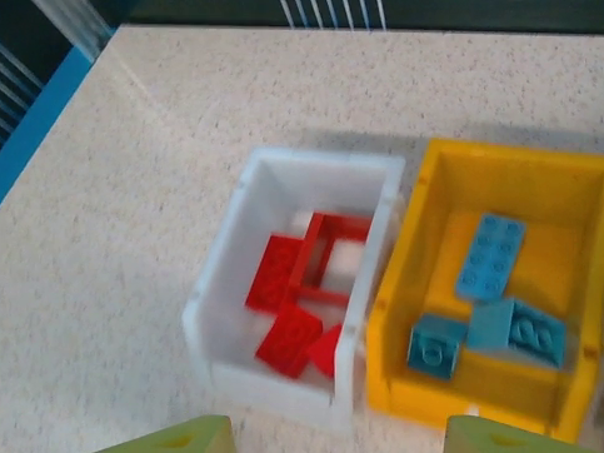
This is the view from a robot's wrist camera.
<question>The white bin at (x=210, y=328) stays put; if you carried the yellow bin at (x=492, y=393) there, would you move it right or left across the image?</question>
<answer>Left</answer>
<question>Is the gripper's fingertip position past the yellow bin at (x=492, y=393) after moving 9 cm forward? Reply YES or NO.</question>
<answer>NO</answer>
